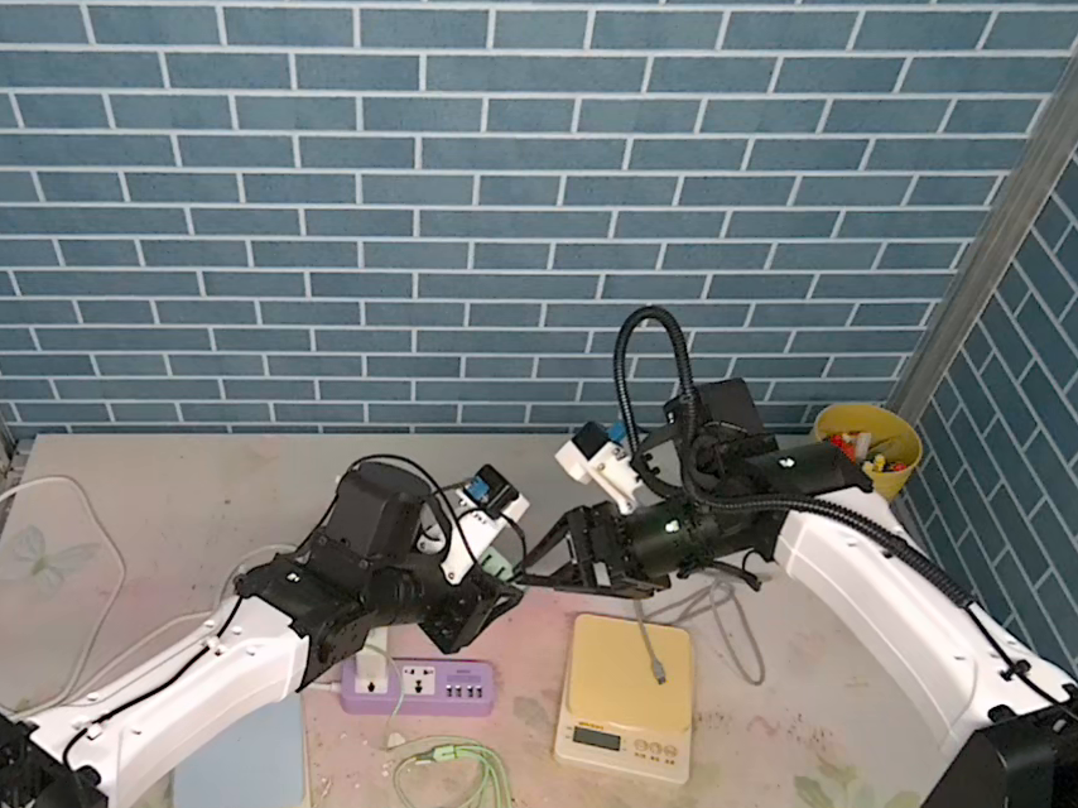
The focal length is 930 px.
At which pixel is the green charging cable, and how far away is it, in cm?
(489, 769), 93.2 cm
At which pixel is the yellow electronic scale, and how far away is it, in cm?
(615, 713), 99.4 cm
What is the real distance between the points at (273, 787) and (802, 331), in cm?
82.2
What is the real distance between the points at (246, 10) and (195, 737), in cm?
67.0
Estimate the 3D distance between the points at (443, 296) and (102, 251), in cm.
39.0
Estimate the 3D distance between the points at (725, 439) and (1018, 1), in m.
0.552
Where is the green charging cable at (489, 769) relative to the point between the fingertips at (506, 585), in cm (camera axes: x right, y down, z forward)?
-0.8, 19.1, 9.6
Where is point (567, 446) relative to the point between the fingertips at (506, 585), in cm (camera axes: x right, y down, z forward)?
4.8, -12.2, -3.8
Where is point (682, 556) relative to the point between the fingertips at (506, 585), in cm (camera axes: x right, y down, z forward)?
12.5, -3.0, -11.3
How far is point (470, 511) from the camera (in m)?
0.726
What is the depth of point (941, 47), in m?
0.881
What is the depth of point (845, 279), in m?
1.079
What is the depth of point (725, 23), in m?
0.863
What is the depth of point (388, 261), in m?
1.058
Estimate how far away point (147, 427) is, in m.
1.217
